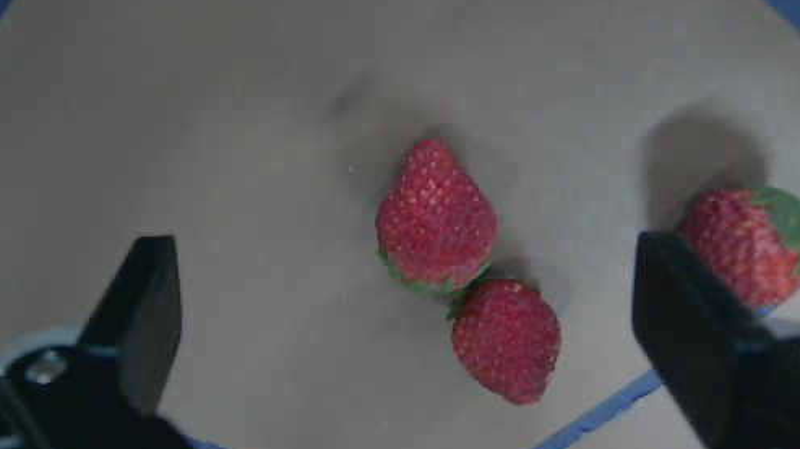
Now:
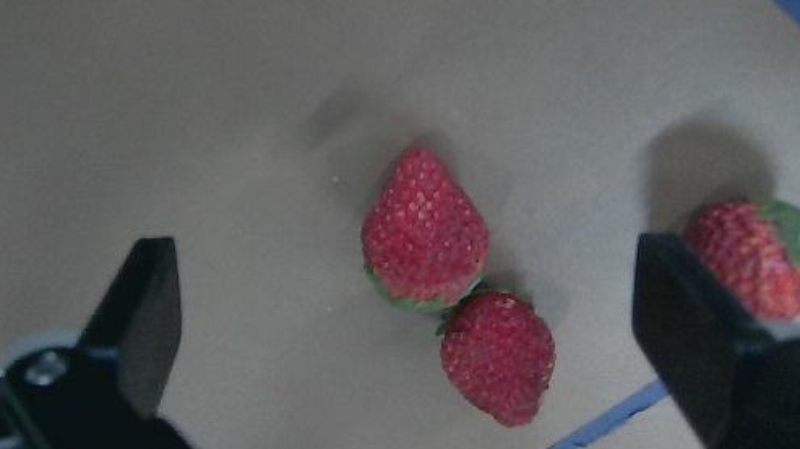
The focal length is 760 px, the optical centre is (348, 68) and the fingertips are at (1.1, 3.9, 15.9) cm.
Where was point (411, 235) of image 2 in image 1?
[423, 220]
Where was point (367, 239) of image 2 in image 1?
[381, 224]
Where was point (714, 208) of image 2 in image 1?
[710, 194]
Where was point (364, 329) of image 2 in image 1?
[377, 315]
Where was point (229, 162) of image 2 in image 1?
[249, 155]
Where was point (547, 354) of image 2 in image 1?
[553, 336]
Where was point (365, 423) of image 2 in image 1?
[379, 408]
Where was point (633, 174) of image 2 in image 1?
[633, 162]
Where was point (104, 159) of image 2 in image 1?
[128, 153]
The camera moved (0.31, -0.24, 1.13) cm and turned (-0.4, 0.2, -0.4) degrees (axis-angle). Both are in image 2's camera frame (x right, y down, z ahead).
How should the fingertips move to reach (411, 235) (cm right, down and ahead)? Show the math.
In image 1: (423, 220)
Lens distortion: small
Without the rotation = (423, 220) rotated by (0.4, -0.2, 0.4) degrees = (419, 215)
Disparity in y = 215 - 235 = -20 px
Pixels from centre = 215 - 68 = 147 px
Depth = (focal length * move down - pixels from centre * move ahead) / disparity = (760 * (-0.24) - 147 * 1.13) / (-20) = (-182.4 - 166.11) / (-20) = -348.51 / (-20) = 17.4 cm
Right of the camera = (x - centre x) * depth / focal length = (411 - 348) * 17.4 / 760 = 1.4 cm
Down from the camera = (y - centre y) * depth / focal length = (235 - 68) * 17.4 / 760 = 3.8 cm
From the fingertips = (right, down, depth) - fingertips = (1.4, 3.8, 17.4) - (1.1, 3.9, 15.9) = (0.3, -0.1, 1.5) cm
Between the fingers? maybe
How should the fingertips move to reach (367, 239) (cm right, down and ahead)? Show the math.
In image 1: (381, 224)
Lens distortion: small
Without the rotation = (381, 224) rotated by (0.4, -0.2, 0.4) degrees = (377, 219)
Disparity in y = 219 - 239 = -20 px
Pixels from centre = 219 - 68 = 151 px
Depth = (focal length * move down - pixels from centre * move ahead) / disparity = (760 * (-0.24) - 151 * 1.13) / (-20) = (-182.4 - 170.63) / (-20) = -353.03 / (-20) = 17.7 cm
Right of the camera = (x - centre x) * depth / focal length = (367 - 348) * 17.7 / 760 = 0.4 cm
Down from the camera = (y - centre y) * depth / focal length = (239 - 68) * 17.7 / 760 = 4.0 cm
From the fingertips = (right, down, depth) - fingertips = (0.4, 4.0, 17.7) - (1.1, 3.9, 15.9) = (-0.7, 0.1, 1.8) cm
Between the fingers? no
